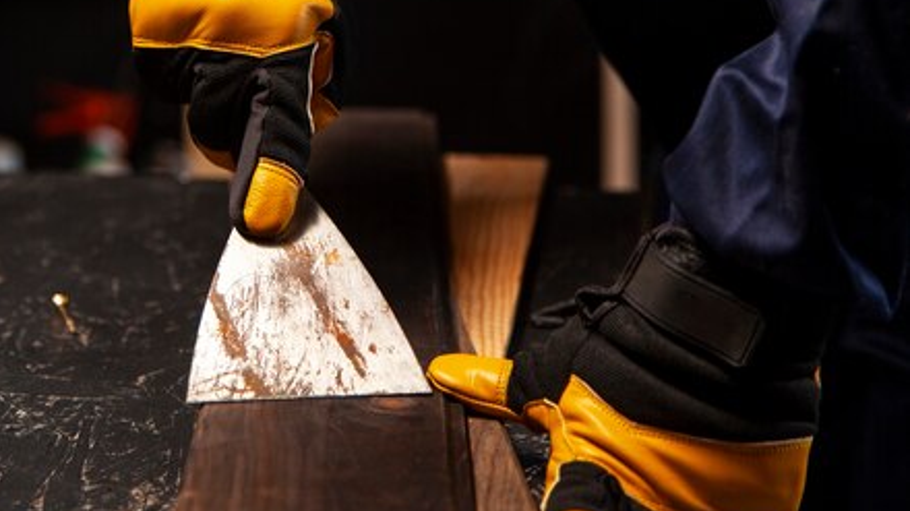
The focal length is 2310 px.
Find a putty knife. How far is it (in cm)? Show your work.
Location: (298, 321)
Edges: (203, 313), (404, 334)
Size in the image = √((404 − 203)² + (334 − 313)²) = 202 px
Actual size ≈ 9.5 cm
Distance = focal length × actual size / size in the image = 2310 × 9.5 / 202 = 108.6 cm
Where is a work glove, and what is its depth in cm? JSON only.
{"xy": [240, 15], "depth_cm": 113.1}
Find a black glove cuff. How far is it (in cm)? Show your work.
Location: (720, 305)
Edges: (627, 267), (822, 348)
Size in the image = √((822 − 627)² + (348 − 267)²) = 211 px
Actual size ≈ 9.1 cm
Distance = focal length × actual size / size in the image = 2310 × 9.1 / 211 = 99.6 cm
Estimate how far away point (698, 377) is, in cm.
100.6
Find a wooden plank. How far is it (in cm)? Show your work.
Location: (491, 243)
Edges: (482, 352), (495, 156)
Size in the image = √((495 − 482)² + (352 − 156)²) = 196 px
Actual size ≈ 11.5 cm
Distance = focal length × actual size / size in the image = 2310 × 11.5 / 196 = 135.5 cm
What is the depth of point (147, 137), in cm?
239.0
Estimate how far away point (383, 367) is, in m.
1.08
